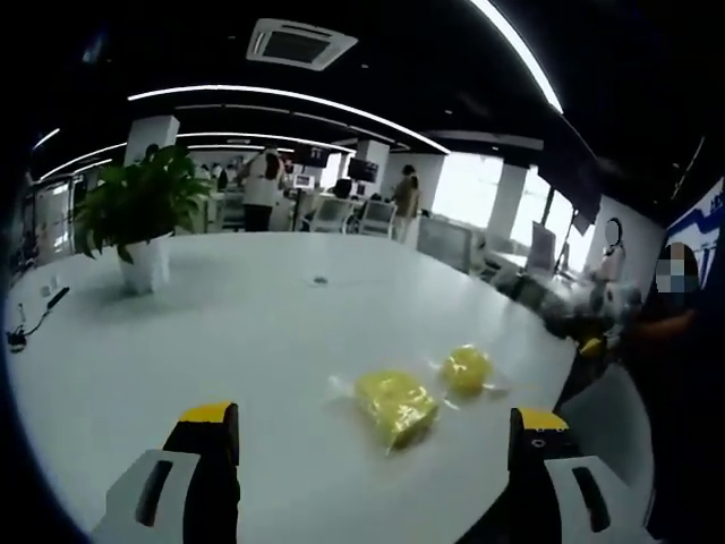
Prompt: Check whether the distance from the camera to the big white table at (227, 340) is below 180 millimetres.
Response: no

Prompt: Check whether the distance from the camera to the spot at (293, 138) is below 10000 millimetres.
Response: yes

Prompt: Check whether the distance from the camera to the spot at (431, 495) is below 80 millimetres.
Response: no

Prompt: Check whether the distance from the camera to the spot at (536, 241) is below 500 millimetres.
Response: no

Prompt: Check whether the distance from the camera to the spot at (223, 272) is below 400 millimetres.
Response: no

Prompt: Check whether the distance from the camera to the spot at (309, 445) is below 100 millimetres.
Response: no

